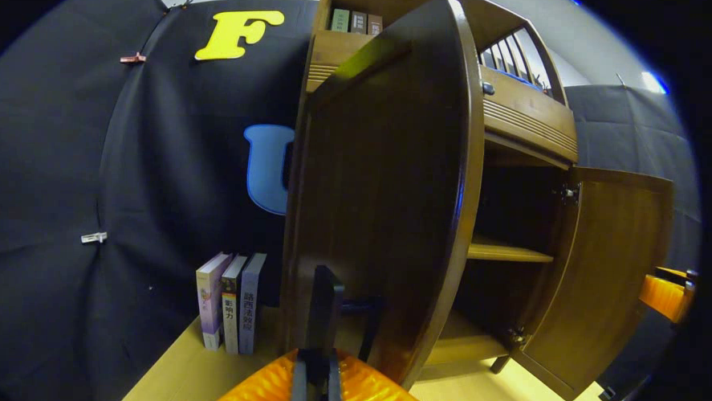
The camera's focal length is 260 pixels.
Give me the depth of the point at column 524, row 245. Use inches. Format: JSON
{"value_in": 20.6}
closest to cam between the point at column 205, row 103 and the point at column 457, row 380? Format: JSON
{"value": "point at column 457, row 380"}
How far from the camera would you say the point at column 299, row 210 is? Use inches. Format: JSON
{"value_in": 13.1}
Tell me which of the point at column 130, row 300 and the point at column 289, row 250 sits nearer to the lens. Format: JSON
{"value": "point at column 289, row 250"}
Estimate how far from the lens the point at column 148, row 262 is. Use inches. Format: JSON
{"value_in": 25.1}
